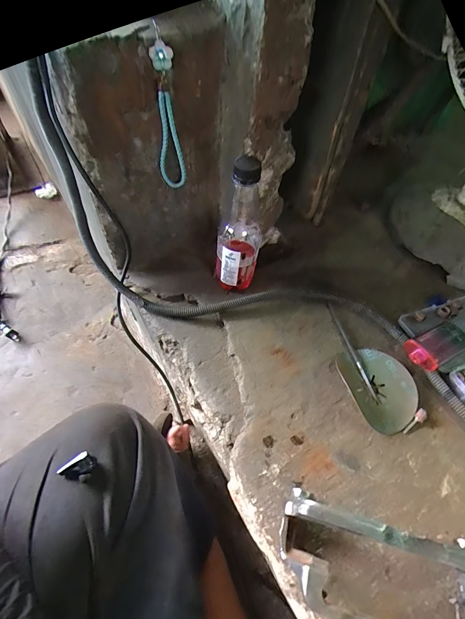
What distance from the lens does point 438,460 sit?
1.190ft

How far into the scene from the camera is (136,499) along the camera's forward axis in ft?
1.06

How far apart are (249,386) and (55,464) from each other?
223 millimetres

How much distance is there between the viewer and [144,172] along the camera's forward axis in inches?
16.65

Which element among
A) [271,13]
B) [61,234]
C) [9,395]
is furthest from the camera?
[61,234]

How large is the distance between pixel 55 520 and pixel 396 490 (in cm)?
34.3

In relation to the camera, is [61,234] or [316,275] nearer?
[316,275]

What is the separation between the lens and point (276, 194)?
496mm

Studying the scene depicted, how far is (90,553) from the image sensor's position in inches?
11.15

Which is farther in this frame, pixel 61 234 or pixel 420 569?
pixel 61 234

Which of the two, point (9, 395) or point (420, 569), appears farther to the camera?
point (9, 395)

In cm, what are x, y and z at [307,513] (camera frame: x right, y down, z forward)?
(6.2, 16.9, 26.2)

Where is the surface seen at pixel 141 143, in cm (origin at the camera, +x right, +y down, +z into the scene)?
(-11.2, -20.3, 38.8)

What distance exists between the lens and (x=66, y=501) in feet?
0.97

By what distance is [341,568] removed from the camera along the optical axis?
0.30 m

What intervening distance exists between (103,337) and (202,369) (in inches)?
14.09

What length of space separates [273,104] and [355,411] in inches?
15.04

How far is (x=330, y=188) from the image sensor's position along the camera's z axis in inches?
20.09

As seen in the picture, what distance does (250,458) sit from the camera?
13.81 inches

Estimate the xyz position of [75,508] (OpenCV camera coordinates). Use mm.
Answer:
(-146, 186, 295)

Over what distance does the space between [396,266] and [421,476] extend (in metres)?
0.33

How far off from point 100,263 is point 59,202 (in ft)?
2.35

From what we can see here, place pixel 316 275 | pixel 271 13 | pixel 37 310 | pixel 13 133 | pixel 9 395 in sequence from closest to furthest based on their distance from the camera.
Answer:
pixel 271 13 < pixel 316 275 < pixel 9 395 < pixel 37 310 < pixel 13 133
